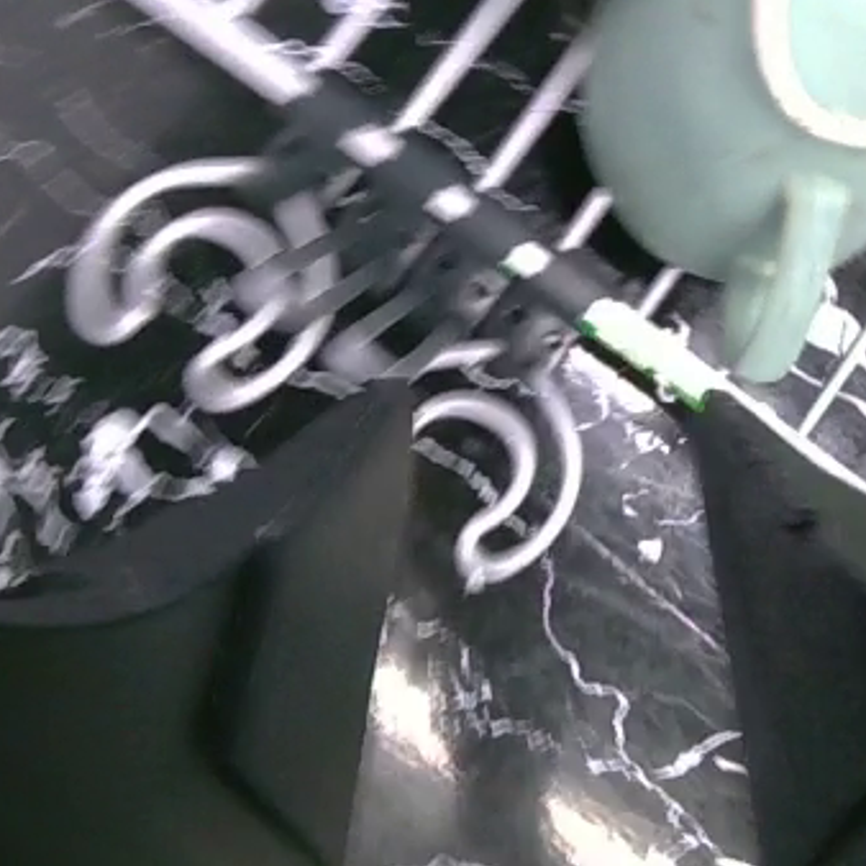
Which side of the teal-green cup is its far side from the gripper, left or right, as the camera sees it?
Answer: right
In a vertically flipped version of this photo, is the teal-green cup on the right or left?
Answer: right
